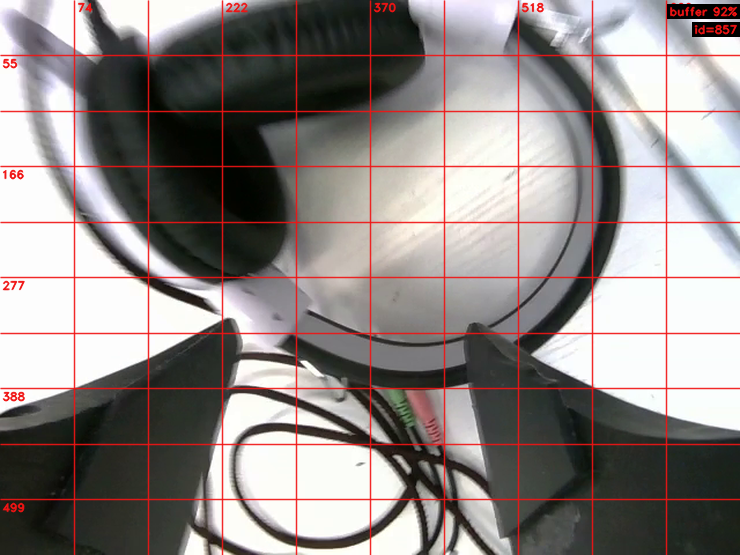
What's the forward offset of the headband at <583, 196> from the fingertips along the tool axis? 6.7 cm
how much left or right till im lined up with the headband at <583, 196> 9.5 cm to the right
